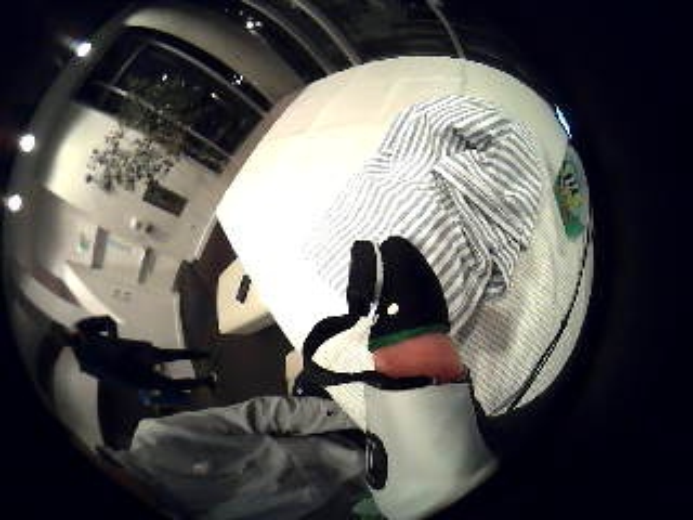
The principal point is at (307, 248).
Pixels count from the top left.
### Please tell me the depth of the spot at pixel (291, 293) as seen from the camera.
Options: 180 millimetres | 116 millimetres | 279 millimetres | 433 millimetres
279 millimetres

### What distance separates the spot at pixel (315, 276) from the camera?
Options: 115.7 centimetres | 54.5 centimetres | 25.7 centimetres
25.7 centimetres

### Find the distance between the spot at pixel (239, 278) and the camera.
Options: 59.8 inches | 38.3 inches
38.3 inches

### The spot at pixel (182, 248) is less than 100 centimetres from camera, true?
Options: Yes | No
No

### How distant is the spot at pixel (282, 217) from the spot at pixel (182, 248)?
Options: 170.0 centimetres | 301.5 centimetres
301.5 centimetres

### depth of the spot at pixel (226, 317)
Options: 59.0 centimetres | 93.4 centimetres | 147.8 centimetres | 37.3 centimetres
93.4 centimetres

